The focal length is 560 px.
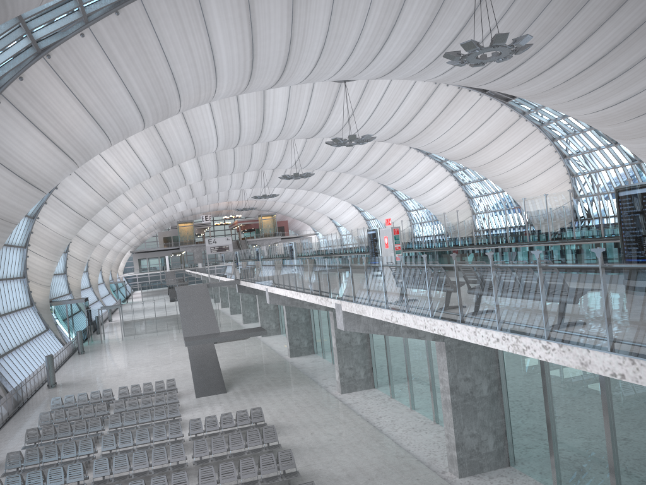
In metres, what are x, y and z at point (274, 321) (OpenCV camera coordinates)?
(-3.83, 6.21, 43.87)

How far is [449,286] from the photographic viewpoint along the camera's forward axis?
8.64 meters

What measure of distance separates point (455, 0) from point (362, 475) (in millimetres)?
23772

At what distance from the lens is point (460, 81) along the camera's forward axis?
38436 millimetres

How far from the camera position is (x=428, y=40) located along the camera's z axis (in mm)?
31367

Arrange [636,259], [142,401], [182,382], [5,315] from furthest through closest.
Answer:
1. [5,315]
2. [182,382]
3. [142,401]
4. [636,259]

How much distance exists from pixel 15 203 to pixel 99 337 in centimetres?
2491

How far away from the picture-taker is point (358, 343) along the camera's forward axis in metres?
24.7

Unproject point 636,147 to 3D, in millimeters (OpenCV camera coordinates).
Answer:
(23504, -7110, 41896)

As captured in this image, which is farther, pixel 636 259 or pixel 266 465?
pixel 266 465

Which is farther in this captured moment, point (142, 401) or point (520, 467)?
point (142, 401)

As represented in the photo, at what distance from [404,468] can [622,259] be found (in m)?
11.9

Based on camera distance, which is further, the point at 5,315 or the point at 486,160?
the point at 486,160

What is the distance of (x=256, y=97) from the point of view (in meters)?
43.4

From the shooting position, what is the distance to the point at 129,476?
16.0m

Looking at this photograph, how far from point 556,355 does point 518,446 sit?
9663mm

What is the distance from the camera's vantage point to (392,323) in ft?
47.3

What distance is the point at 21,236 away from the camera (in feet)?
128

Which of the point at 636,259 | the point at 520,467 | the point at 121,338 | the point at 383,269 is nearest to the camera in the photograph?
the point at 636,259

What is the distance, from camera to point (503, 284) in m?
7.27

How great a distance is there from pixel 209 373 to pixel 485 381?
16.6m

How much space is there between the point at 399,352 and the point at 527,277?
51.2 ft

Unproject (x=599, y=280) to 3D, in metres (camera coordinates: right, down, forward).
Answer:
(2.80, 0.39, 5.67)
